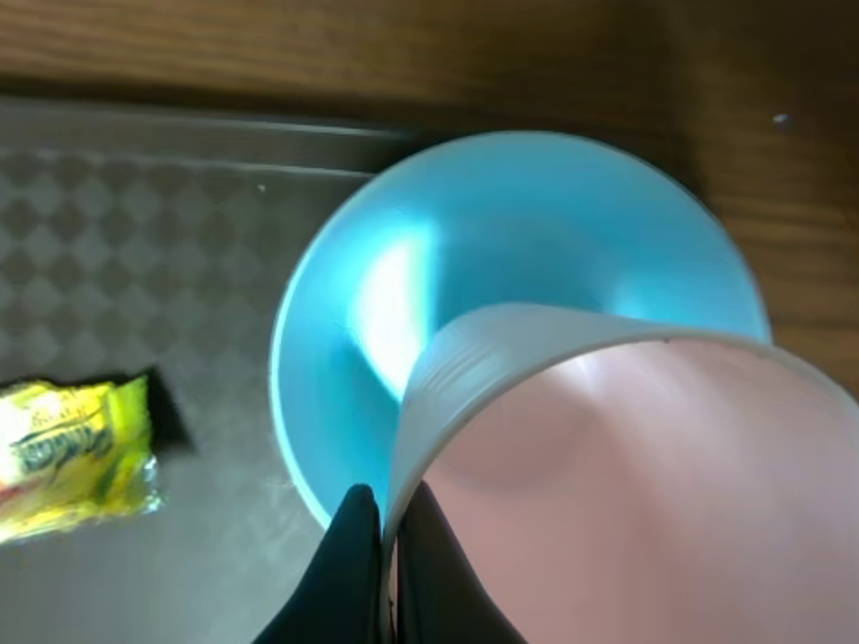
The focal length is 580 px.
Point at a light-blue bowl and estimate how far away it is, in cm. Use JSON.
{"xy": [518, 215], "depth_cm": 17.6}
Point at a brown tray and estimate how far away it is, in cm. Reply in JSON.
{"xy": [56, 240], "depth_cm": 19.9}
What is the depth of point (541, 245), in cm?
17.9
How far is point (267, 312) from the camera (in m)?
0.20
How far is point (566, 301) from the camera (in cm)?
18.1
